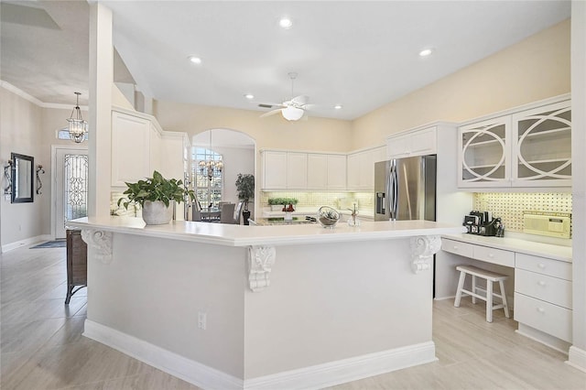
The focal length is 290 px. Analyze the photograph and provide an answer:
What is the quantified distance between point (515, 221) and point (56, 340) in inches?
195

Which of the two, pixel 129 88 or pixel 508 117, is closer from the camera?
pixel 508 117

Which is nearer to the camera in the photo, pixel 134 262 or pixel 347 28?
pixel 134 262

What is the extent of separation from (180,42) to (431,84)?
3.77 meters

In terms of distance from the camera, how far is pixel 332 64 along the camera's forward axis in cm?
406

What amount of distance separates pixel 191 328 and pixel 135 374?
0.55 metres

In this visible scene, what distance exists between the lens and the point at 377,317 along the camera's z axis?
7.27 ft

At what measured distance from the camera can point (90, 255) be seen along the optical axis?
2.70 m

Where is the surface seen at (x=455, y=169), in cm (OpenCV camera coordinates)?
(215, -33, 386)

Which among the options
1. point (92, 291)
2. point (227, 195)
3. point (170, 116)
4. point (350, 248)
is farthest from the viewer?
point (227, 195)

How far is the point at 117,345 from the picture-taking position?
246 cm

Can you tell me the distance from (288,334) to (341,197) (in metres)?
5.17

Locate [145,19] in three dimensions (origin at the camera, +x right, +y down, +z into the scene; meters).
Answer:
(-1.55, -1.84, 3.05)

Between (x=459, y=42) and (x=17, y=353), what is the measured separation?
5331mm

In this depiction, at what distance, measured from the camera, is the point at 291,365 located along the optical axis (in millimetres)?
1990

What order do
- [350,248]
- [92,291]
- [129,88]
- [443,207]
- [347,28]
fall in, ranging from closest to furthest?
[350,248] → [92,291] → [347,28] → [443,207] → [129,88]

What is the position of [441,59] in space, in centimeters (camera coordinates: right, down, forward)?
(196, -180, 384)

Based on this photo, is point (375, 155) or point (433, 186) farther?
point (375, 155)

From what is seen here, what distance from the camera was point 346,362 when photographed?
6.93 feet

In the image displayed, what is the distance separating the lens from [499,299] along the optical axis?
3.61 metres

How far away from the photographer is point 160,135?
4566mm

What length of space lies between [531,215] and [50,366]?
4733 mm

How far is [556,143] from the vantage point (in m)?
2.82
